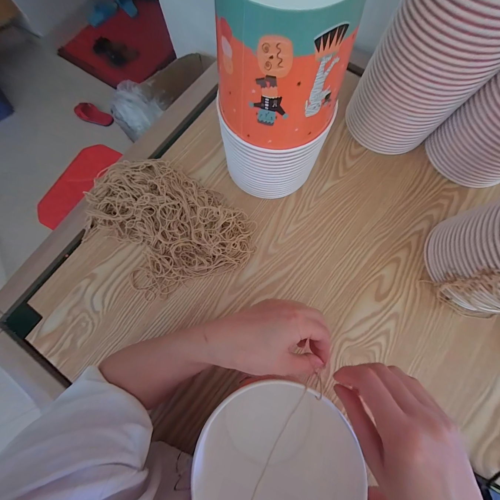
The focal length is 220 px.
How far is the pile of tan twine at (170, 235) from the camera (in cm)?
37.3
